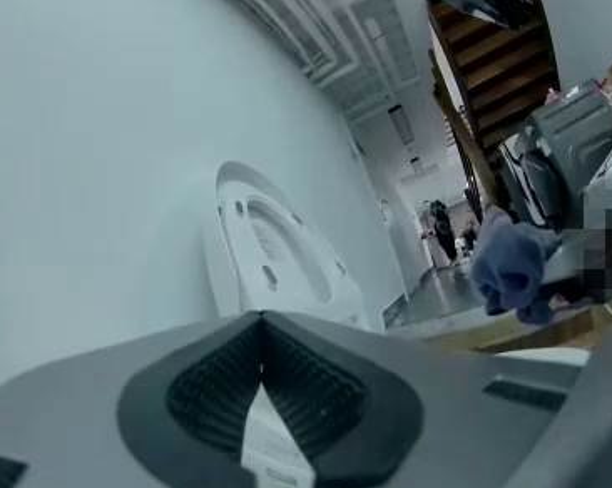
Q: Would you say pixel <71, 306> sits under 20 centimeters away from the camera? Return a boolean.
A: false
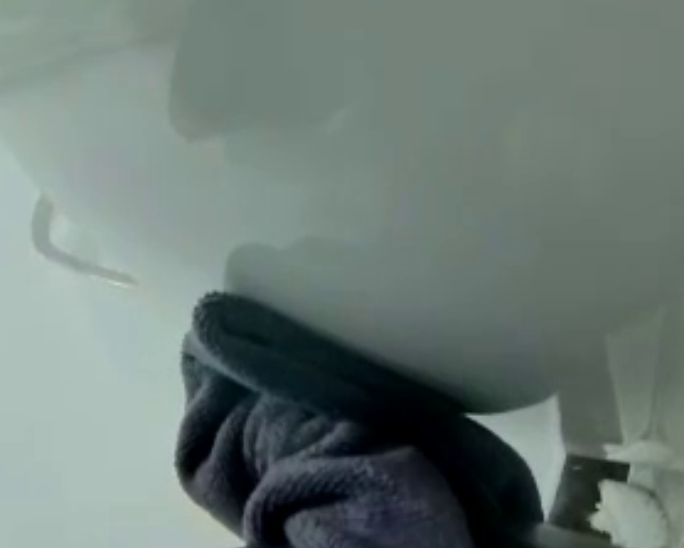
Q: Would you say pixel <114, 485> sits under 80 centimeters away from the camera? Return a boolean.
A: true
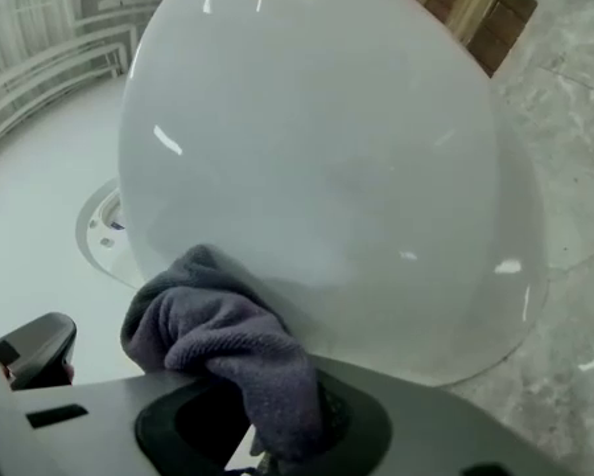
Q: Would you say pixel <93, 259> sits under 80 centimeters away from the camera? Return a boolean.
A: true
